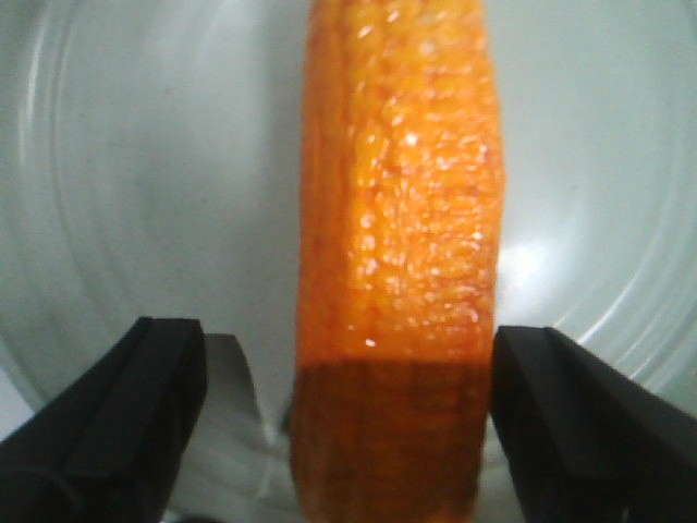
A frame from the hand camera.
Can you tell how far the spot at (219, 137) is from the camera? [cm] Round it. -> 13 centimetres
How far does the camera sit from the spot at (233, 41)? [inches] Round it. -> 5 inches
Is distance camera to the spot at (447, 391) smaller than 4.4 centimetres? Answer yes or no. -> no
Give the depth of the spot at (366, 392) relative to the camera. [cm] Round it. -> 10 centimetres
